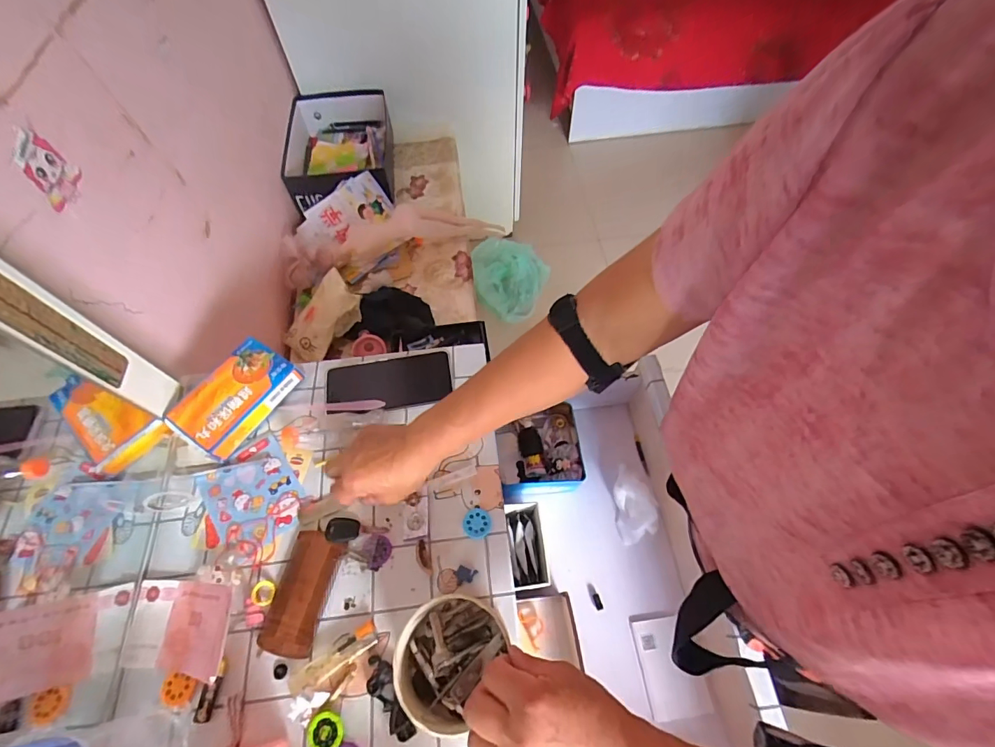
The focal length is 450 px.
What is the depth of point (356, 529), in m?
0.473
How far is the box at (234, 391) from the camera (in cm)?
54.1
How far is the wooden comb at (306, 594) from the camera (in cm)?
45.1
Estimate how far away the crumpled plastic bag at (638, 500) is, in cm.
60.8
